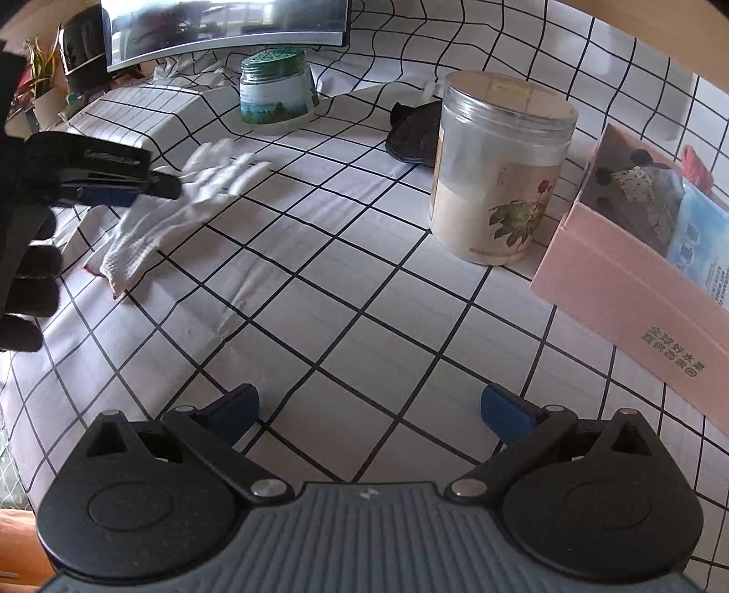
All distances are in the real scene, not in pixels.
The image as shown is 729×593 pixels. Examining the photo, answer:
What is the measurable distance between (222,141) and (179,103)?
9.5 cm

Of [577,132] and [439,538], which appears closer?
[439,538]

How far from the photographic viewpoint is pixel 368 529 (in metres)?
0.05

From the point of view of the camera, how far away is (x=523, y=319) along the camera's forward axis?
0.18 meters

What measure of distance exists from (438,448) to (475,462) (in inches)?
0.73

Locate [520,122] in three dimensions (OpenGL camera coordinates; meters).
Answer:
(0.068, 0.086, -0.126)

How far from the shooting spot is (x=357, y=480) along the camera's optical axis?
0.431ft

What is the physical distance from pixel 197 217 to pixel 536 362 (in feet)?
0.82

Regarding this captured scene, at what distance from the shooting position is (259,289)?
190mm

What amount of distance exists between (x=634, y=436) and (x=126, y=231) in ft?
1.05

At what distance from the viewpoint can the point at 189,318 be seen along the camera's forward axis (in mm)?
176

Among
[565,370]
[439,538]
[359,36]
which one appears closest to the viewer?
[439,538]

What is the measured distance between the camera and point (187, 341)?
6.59 inches

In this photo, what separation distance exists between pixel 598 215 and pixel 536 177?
3.7 cm

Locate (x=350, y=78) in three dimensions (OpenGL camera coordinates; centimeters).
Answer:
(-2.4, 27.8, -33.4)

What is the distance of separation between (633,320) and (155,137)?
429 mm

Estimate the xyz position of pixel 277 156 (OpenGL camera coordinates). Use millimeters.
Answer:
(-85, 142, -279)

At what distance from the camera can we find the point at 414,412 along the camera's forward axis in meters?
0.15

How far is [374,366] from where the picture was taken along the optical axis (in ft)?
0.54

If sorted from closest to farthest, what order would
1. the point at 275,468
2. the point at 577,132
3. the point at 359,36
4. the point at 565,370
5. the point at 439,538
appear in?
1. the point at 439,538
2. the point at 275,468
3. the point at 565,370
4. the point at 577,132
5. the point at 359,36

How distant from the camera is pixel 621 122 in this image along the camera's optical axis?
0.794ft

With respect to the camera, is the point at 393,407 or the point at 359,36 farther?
the point at 359,36

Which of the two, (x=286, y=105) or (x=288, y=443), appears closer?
(x=288, y=443)
